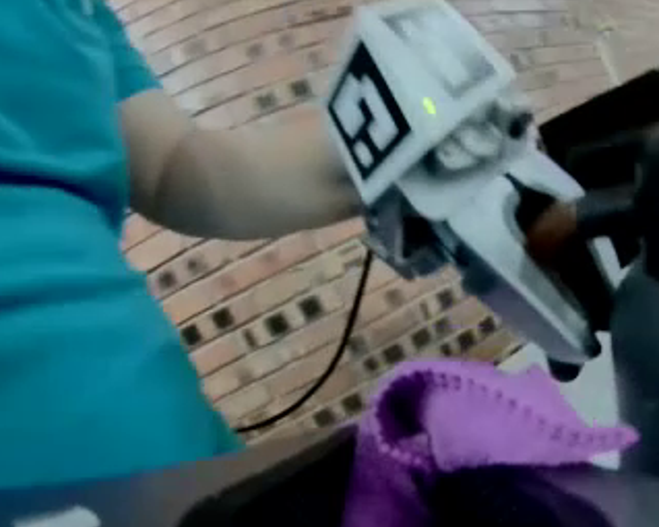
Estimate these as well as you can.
The range from the camera to the spot at pixel (x=319, y=25) is sixty-one centimetres.
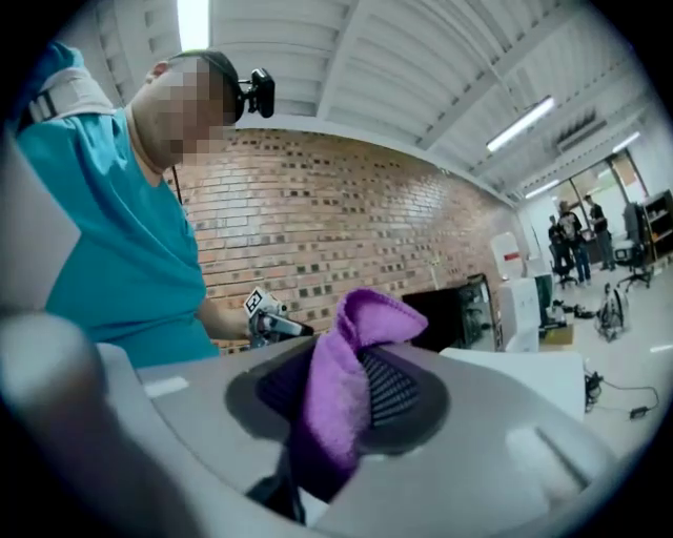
The range from the camera to the spot at pixel (x=294, y=280) is eighty centimetres.
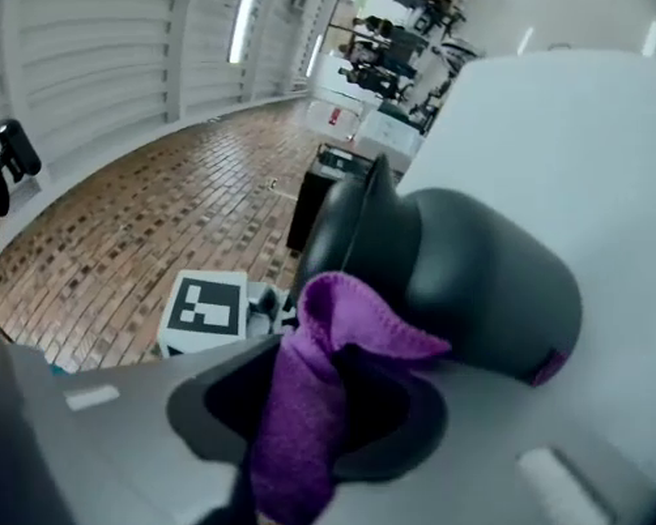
The range from the camera to the spot at pixel (x=230, y=81) is two hundred five centimetres.
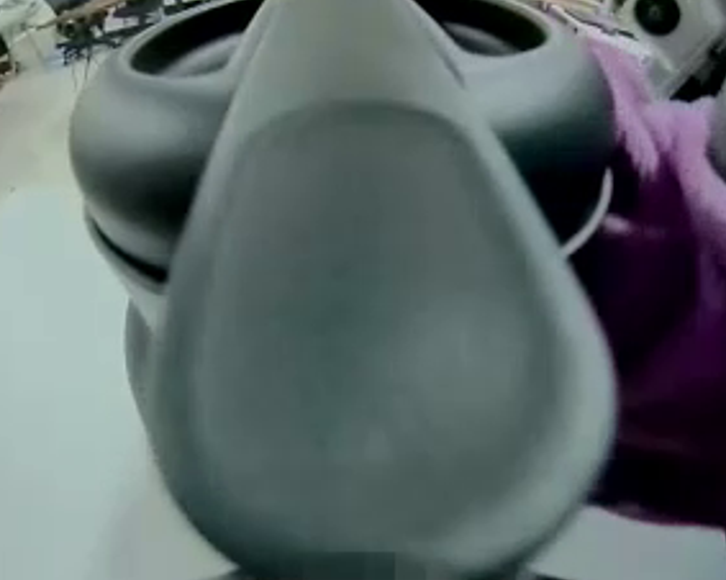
The range from the camera to the spot at pixel (x=88, y=298) is thirty-two centimetres.
